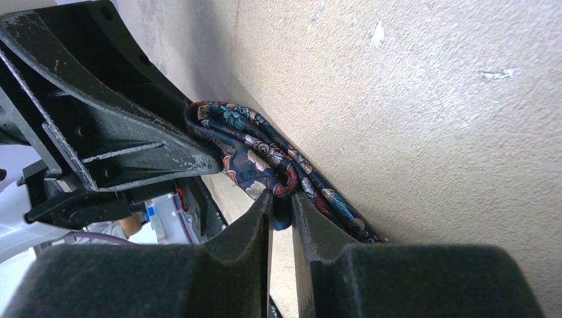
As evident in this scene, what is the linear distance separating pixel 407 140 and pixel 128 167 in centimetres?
16.6

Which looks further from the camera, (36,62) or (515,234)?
(36,62)

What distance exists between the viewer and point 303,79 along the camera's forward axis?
127mm

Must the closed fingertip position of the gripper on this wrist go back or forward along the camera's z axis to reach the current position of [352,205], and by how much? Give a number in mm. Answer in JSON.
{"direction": "back", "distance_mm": 26}

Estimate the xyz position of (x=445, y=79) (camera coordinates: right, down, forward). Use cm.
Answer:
(4.3, -2.3, 7.7)

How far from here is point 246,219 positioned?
0.100 metres

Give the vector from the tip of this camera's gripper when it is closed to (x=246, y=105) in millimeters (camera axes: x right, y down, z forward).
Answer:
(-23, -52, 30)

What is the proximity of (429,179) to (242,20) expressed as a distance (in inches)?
4.90

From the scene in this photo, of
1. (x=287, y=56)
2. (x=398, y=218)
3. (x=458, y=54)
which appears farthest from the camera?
(x=287, y=56)

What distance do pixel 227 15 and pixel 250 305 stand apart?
0.158 meters

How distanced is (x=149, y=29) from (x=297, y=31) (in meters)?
0.277

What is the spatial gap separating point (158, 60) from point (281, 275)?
0.280m

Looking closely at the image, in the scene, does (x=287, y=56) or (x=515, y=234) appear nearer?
(x=515, y=234)

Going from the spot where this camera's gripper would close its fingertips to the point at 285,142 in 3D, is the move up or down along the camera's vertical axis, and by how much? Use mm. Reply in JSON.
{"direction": "up", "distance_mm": 26}

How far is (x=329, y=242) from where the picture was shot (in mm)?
79

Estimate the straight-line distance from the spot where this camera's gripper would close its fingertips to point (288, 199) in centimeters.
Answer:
1.2

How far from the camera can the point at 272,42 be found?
0.137 meters

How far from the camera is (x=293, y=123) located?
14.4cm

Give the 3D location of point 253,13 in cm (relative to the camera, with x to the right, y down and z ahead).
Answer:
(-1.7, -7.6, 14.4)

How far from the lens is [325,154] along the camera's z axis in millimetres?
130

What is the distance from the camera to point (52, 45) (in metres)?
0.142

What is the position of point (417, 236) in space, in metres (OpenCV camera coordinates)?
(0.046, 0.026, 0.101)

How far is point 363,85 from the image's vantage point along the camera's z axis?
10.1cm

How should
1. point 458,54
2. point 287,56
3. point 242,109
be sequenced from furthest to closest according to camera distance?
point 242,109 > point 287,56 > point 458,54

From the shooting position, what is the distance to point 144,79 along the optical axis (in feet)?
0.589

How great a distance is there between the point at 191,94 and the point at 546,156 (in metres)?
0.258
